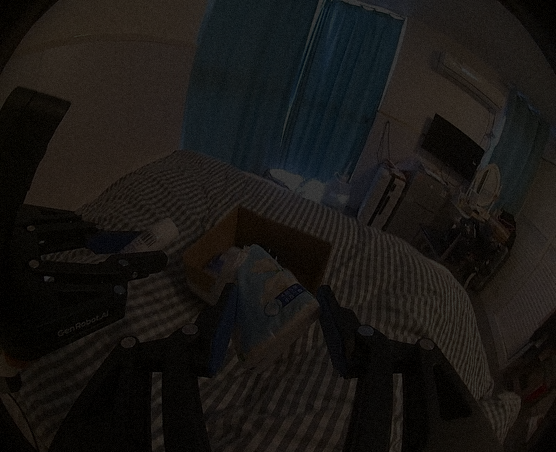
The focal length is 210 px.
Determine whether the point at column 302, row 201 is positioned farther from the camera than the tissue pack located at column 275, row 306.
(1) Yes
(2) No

1

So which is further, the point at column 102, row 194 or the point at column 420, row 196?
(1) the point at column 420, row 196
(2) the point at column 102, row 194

1

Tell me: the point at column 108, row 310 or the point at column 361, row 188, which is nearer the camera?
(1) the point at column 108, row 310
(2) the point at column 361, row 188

1

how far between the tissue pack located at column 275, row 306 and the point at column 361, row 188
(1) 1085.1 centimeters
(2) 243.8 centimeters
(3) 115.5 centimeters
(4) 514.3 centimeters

2

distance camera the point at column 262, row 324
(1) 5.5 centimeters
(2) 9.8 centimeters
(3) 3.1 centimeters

2

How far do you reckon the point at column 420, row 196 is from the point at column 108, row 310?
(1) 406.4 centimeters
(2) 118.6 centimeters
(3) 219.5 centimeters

3

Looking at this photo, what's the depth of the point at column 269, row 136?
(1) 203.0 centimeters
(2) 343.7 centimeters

1

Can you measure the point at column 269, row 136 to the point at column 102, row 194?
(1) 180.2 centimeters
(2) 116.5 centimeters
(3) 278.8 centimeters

1

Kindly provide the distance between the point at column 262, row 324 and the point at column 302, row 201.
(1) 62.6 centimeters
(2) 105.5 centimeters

1

